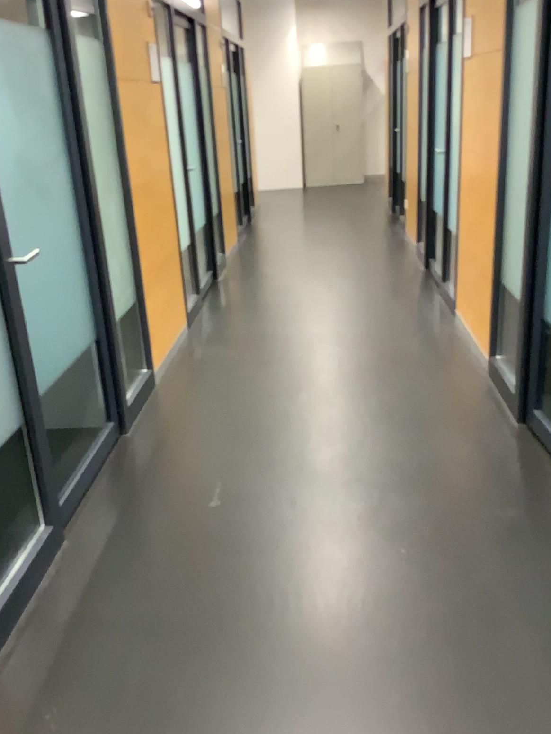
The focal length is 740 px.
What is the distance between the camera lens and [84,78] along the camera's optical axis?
11.5 feet

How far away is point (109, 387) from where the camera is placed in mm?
3404

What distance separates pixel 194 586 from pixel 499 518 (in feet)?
3.62

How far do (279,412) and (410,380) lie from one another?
0.77 meters

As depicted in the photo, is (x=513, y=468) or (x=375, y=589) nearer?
(x=375, y=589)

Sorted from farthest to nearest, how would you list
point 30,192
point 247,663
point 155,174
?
point 155,174
point 30,192
point 247,663

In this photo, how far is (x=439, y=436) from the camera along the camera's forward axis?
330cm

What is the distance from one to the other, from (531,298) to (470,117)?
1284 millimetres

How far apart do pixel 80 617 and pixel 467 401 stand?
216cm

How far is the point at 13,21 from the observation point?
9.77 ft

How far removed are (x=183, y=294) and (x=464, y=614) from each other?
10.7ft

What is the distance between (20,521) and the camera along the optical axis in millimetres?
2838

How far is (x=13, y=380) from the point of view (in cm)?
237

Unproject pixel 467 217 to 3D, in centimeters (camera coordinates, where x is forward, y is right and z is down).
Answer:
(418, 107, -84)

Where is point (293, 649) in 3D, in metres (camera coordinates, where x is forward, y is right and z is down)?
(2.06, 0.05, 0.79)

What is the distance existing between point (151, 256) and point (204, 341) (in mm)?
861

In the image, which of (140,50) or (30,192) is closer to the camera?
(30,192)

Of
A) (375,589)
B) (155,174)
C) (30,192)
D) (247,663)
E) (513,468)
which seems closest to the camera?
(247,663)

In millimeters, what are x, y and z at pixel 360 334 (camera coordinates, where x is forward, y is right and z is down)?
(4725, 540, -208)

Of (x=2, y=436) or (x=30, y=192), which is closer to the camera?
(x=2, y=436)

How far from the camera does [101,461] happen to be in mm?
3213

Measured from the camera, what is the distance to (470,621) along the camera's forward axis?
84.2 inches

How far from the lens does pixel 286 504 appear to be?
9.25 feet
